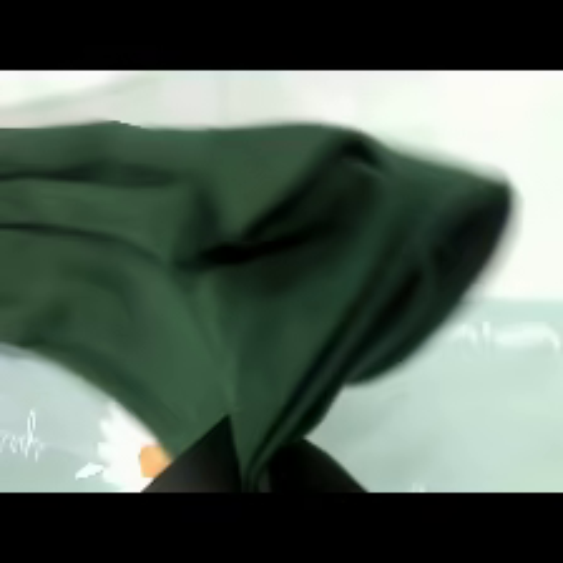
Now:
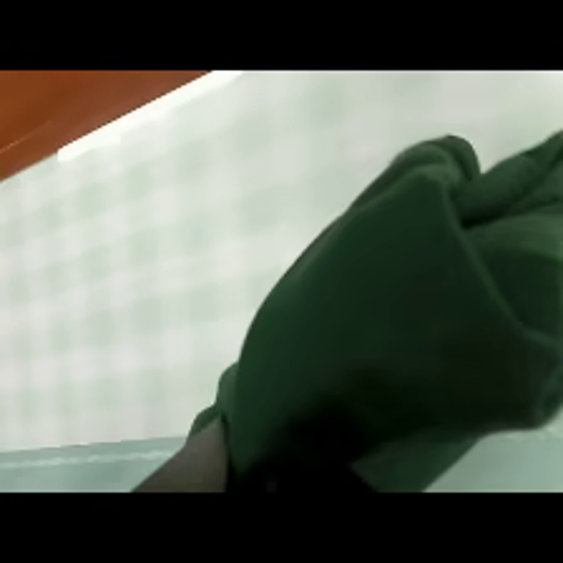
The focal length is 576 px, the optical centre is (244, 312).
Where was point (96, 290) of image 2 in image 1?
out of view
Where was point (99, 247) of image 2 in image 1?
out of view
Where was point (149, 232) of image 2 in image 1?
out of view
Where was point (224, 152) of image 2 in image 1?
out of view
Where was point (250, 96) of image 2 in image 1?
out of view
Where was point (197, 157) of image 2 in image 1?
out of view
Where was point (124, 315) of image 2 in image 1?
out of view
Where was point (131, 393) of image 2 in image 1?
out of view
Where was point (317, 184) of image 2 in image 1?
out of view
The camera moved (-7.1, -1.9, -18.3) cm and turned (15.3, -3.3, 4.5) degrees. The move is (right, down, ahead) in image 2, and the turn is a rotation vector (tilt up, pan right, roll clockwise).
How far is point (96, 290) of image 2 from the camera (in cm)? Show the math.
Same point in image 1: out of view, so can't triangulate
Depth ~ 70.6 cm
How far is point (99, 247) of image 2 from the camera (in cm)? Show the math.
Same point in image 1: out of view, so can't triangulate
Depth ~ 70.1 cm
